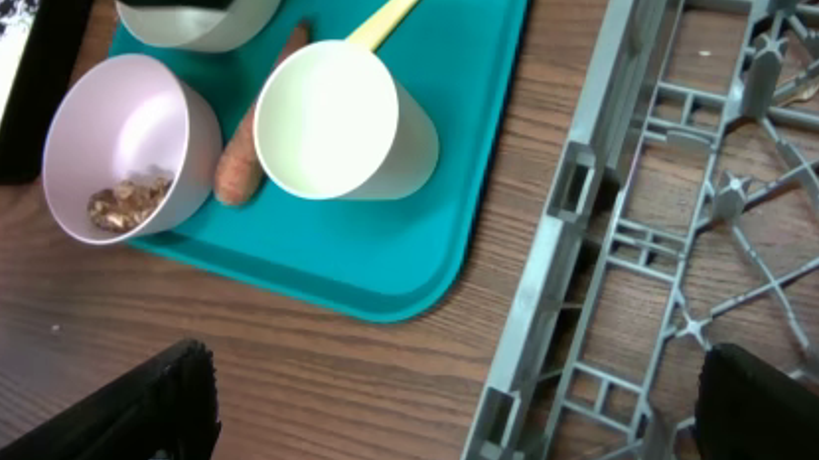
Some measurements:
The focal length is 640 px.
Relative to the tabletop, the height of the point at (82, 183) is 0.034 meters.
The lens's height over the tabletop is 0.336 meters.
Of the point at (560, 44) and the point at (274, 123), the point at (560, 44) is lower.
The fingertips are 0.242 meters off the tabletop.
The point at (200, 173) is 0.036 meters above the tabletop.
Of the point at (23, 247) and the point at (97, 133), the point at (97, 133) is higher.
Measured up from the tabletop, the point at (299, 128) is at 0.079 meters.
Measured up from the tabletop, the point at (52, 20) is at 0.026 meters.
